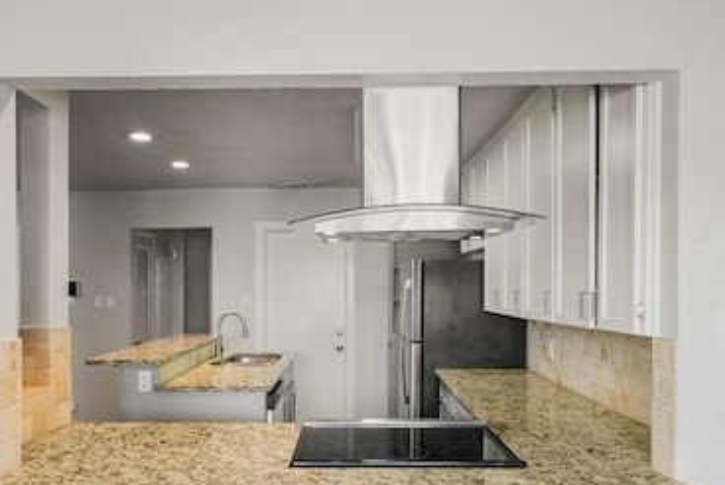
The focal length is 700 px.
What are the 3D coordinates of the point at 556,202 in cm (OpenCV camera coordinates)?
(74, -15, 270)

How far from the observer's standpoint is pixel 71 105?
3.38 metres

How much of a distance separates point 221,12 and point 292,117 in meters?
1.71

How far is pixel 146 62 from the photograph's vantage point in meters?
1.95

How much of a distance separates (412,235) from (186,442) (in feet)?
3.59

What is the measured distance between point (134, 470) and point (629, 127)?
1.82m

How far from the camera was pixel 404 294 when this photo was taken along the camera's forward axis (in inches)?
197

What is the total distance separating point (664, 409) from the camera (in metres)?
1.95

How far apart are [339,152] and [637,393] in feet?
8.23

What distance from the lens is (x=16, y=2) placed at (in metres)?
1.96

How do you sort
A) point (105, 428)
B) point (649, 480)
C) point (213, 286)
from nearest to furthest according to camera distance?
point (649, 480)
point (105, 428)
point (213, 286)

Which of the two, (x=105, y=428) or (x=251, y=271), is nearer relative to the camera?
(x=105, y=428)

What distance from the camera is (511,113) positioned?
10.9 feet

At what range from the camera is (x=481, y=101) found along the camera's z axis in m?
3.11

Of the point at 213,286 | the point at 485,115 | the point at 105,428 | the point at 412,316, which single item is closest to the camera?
the point at 105,428

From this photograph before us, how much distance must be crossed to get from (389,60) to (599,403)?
1.98 meters

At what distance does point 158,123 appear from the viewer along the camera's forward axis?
3.78m

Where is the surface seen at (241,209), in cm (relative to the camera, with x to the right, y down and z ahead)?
(-108, -28, 622)

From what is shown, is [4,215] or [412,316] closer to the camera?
[4,215]

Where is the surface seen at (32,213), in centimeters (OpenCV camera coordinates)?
(-121, -10, 256)

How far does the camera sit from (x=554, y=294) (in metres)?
2.75

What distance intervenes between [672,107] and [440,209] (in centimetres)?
70

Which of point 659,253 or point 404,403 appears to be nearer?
point 659,253
